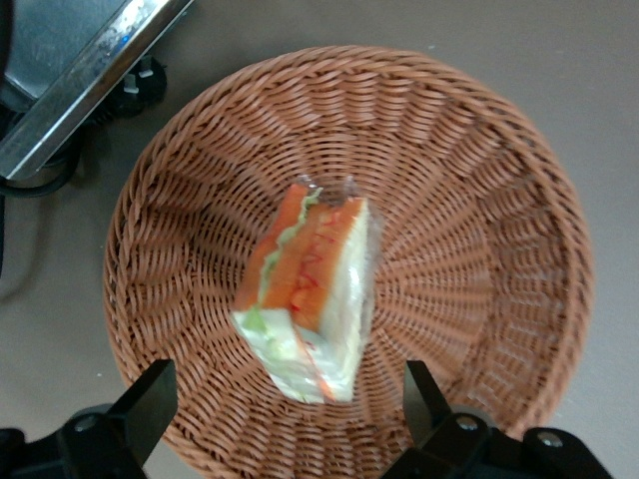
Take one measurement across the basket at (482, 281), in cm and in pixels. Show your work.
Real size: about 28.6 cm
Edge pixels: (105, 261), (590, 261)
Apparent size = 590 - 105 = 485 px
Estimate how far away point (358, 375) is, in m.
0.281
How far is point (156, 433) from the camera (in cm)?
13.0
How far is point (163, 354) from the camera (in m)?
0.257
